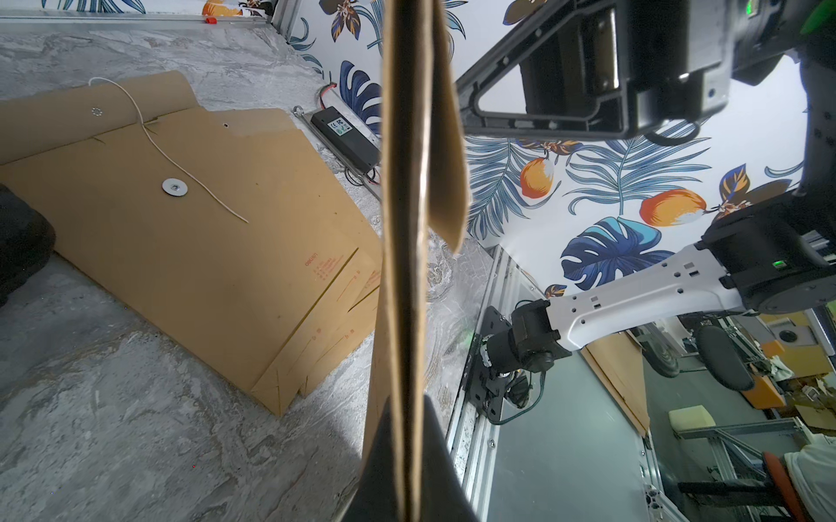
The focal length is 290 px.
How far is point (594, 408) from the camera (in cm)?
66.9
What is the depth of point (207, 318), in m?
0.309
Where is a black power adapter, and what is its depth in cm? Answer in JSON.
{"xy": [346, 138], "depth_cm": 56.6}
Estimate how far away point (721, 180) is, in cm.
51.6
